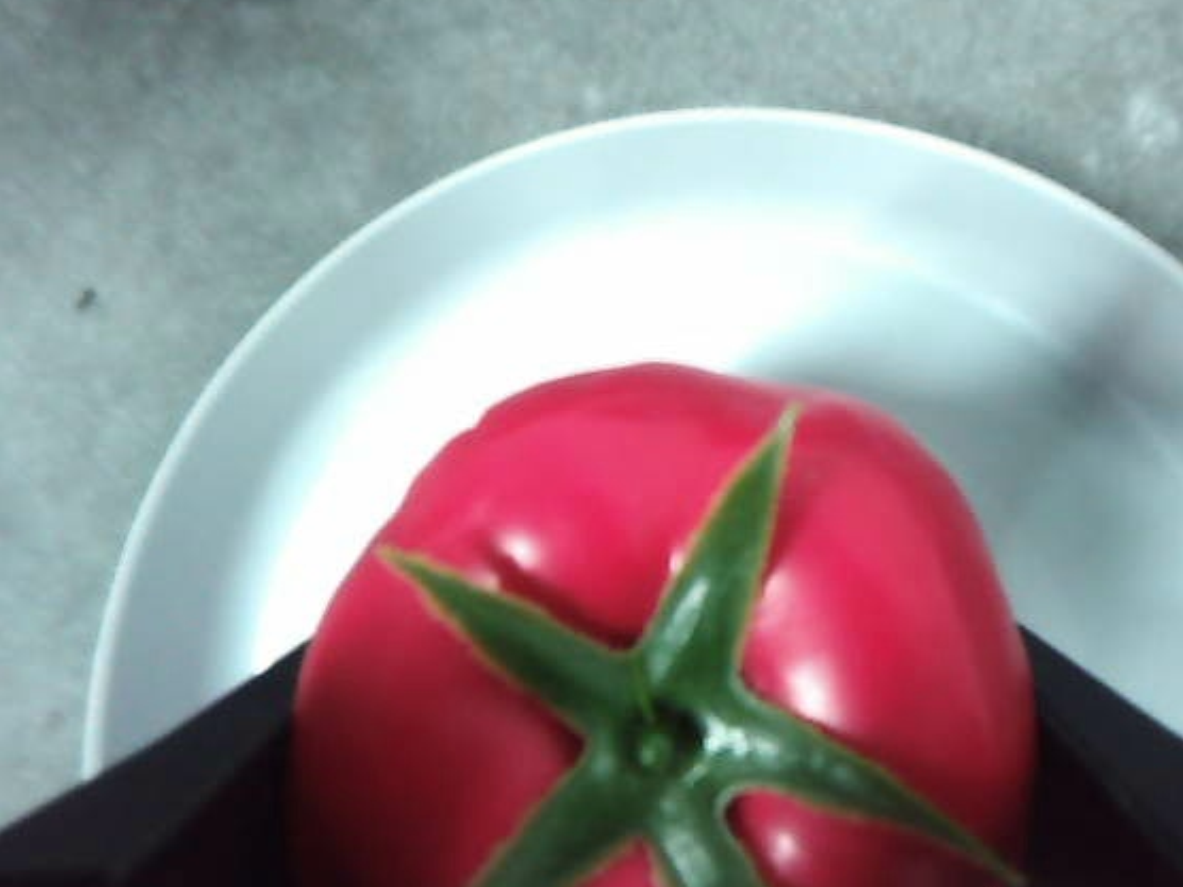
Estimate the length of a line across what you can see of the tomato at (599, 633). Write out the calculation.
Real span: about 5.9 cm
Endpoints: (318, 633), (1018, 633)
Span in pixels = 1018 - 318 = 700 px
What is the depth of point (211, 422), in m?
0.152
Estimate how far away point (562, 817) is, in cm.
6.8
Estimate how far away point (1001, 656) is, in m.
0.078
